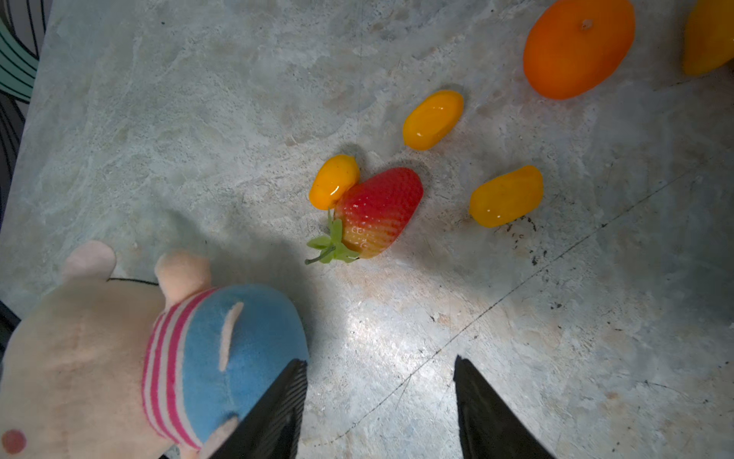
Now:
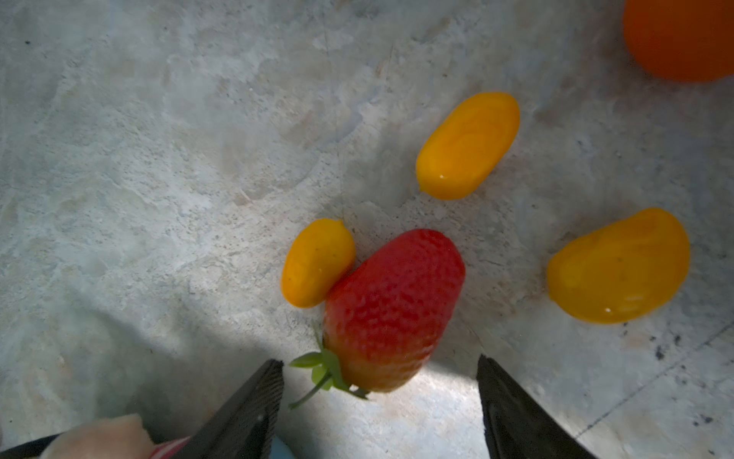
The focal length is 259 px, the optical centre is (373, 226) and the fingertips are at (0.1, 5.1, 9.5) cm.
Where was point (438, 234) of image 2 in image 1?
[410, 170]
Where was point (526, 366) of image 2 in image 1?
[456, 265]
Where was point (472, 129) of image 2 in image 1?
[433, 108]
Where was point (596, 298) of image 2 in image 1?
[494, 211]
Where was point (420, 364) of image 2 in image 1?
[389, 245]
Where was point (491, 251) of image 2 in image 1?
[443, 189]
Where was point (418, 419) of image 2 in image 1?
[384, 298]
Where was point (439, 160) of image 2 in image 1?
[415, 126]
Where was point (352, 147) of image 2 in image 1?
[367, 116]
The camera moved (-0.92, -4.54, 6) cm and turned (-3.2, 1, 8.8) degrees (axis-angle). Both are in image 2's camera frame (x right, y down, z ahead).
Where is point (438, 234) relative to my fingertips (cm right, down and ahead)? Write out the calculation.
Same point in image 1: (410, 170)
Lens distortion: small
Corrected for the turn = (410, 170) rotated by (3.2, -1, -8.8) degrees = (396, 150)
Disparity in y = 150 − 234 = -84 px
Pixels from centre = 150 − 226 = -76 px
Depth = (focal length × move down − pixels from centre × move ahead) / disparity = (259 × (-4.54) − (-76) × 6) / (-84) = (-1175.86 − (-456)) / (-84) = -719.86 / (-84) = 8.6 cm
Right of the camera = (x − centre x) × depth / focal length = (438 − 373) × 8.6 / 259 = 2.2 cm
Down from the camera = (y − centre y) × depth / focal length = (234 − 226) × 8.6 / 259 = 0.3 cm
Offset = (right, down, depth) − fingertips = (2.2, 0.3, 8.6) − (0.1, 5.1, 9.5) = (2.1, -4.8, -0.9) cm
Is that point where the fingertips would close? no
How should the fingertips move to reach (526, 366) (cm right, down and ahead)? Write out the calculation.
Same point in image 1: (456, 265)
Lens distortion: small
Corrected for the turn = (456, 265) rotated by (3.2, -1, -8.8) degrees = (454, 238)
Disparity in y = 238 − 366 = -128 px
Pixels from centre = 238 − 226 = 12 px
Depth = (focal length × move down − pixels from centre × move ahead) / disparity = (259 × (-4.54) − 12 × 6) / (-128) = (-1175.86 − 72) / (-128) = -1247.86 / (-128) = 9.7 cm
Right of the camera ≈ 5.8 cm
Down from the camera ≈ 4.9 cm
Offset = (right, down, depth) − fingertips = (5.8, 4.9, 9.7) − (0.1, 5.1, 9.5) = (5.7, -0.2, 0.2) cm
Is that point where the fingertips would close? no
